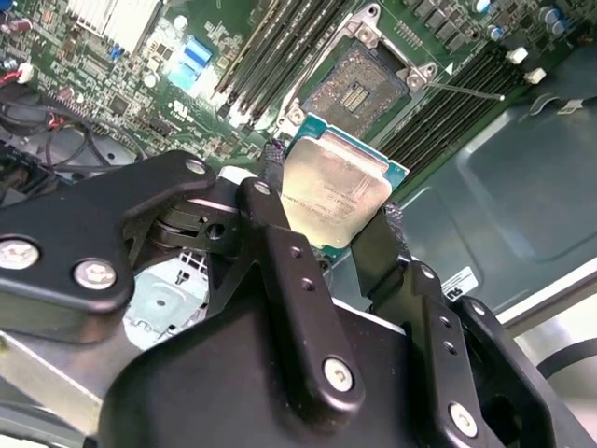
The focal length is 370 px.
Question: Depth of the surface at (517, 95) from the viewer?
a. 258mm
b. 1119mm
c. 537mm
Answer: a

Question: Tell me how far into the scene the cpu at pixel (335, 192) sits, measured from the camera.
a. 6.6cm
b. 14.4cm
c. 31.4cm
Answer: b

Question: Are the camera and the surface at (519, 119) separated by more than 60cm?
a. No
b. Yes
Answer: a

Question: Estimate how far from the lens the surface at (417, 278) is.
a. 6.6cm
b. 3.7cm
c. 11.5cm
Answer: c

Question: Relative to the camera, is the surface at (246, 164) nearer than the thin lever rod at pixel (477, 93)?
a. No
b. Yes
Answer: a

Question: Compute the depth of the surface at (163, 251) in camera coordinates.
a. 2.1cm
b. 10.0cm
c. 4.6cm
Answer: b

